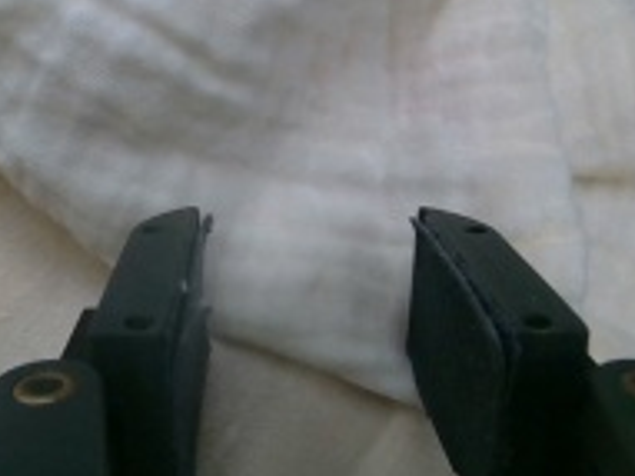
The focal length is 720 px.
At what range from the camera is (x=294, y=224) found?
98 millimetres

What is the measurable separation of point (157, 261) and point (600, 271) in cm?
8.4

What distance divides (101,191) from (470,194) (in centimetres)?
5.2

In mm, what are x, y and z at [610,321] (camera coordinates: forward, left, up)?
(123, -47, -13)

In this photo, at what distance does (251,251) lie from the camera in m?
0.096

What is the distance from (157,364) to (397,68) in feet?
0.215

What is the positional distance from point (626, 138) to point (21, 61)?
0.358ft

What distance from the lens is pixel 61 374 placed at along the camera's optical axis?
2.65 inches

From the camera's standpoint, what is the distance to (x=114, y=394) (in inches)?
2.73

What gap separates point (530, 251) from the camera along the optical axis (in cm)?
10.5

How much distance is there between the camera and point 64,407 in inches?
2.48

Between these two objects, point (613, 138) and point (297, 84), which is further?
point (613, 138)

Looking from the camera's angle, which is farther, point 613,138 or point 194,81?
point 613,138

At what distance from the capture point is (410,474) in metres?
0.110

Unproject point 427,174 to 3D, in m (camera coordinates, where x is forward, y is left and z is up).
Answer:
(0.106, -0.015, 0.009)

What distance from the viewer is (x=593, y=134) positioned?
0.458ft

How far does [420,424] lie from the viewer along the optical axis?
0.374ft

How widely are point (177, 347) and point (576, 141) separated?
90mm

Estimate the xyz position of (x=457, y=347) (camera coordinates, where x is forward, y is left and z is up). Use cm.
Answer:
(8.2, -1.5, -1.2)

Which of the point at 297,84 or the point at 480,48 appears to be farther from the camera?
the point at 480,48

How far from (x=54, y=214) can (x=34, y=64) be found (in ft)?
0.113
